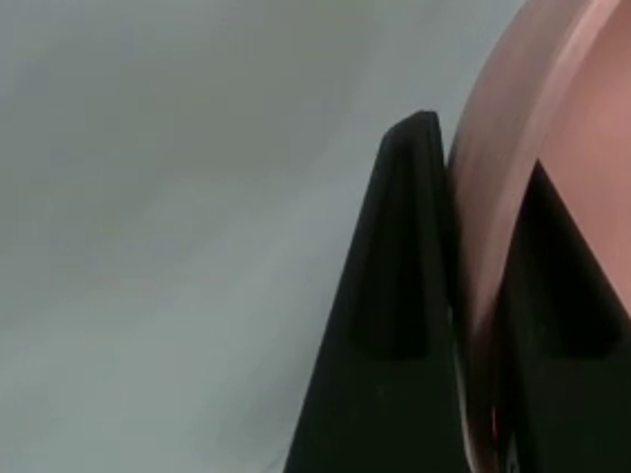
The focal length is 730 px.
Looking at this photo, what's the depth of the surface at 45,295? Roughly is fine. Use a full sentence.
The camera sees the surface at 45,295 at a depth of 202 millimetres.

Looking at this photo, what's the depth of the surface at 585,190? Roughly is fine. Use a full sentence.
The camera sees the surface at 585,190 at a depth of 147 millimetres.

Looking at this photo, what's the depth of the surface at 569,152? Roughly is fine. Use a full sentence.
The camera sees the surface at 569,152 at a depth of 142 millimetres.

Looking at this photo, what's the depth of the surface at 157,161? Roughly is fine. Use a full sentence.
The camera sees the surface at 157,161 at a depth of 195 millimetres.

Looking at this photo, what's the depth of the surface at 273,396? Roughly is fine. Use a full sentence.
The camera sees the surface at 273,396 at a depth of 415 millimetres.

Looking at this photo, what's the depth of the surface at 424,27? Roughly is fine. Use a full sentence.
The camera sees the surface at 424,27 at a depth of 246 millimetres.

